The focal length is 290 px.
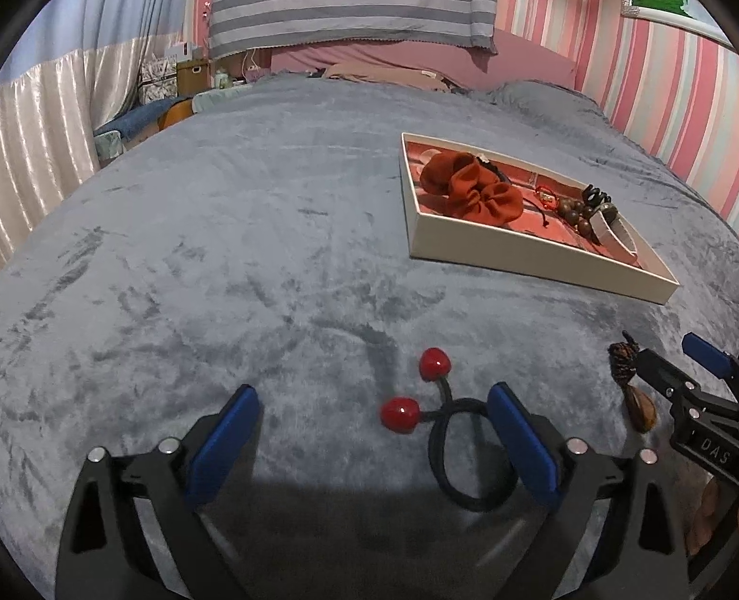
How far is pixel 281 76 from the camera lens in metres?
1.117

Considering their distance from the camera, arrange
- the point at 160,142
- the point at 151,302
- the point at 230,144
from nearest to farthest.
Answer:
1. the point at 151,302
2. the point at 230,144
3. the point at 160,142

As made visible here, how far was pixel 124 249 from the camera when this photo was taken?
0.184m

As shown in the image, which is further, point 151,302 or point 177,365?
point 151,302

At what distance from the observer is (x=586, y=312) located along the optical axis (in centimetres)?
18.5

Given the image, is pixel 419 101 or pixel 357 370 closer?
pixel 357 370

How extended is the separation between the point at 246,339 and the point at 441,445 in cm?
11.0

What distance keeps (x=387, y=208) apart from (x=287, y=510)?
0.234 metres

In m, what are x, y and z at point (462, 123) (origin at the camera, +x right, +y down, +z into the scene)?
(0.232, -0.443, 0.617)

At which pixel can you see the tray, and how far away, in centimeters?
(538, 258), 19.2 centimeters

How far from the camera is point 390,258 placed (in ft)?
0.662

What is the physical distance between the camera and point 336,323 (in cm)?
15.9

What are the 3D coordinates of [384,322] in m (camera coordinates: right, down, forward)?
(0.008, 0.012, 0.162)

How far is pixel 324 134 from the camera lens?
41.6 centimetres

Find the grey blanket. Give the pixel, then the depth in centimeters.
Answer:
(204, 235), 20.4 centimeters

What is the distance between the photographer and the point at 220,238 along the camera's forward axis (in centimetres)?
20.2

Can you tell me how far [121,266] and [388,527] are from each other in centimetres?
24.8

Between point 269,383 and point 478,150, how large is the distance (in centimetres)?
38.7

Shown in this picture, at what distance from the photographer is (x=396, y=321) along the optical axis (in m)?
0.164
